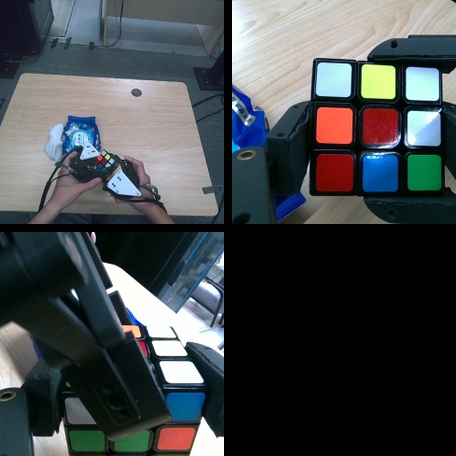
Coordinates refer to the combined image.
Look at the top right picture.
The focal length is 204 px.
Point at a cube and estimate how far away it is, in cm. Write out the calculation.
Position in the image: (378, 126)
Opposite edges: (380, 108), (380, 145)
Apparent span = 145 - 108 = 37 px
True span ~ 1.6 cm
Depth = focal length * true span / apparent span = 204 * 1.6 / 37 = 8.8 cm
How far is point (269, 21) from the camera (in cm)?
26.6
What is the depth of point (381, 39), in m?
0.287
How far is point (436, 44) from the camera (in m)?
0.089
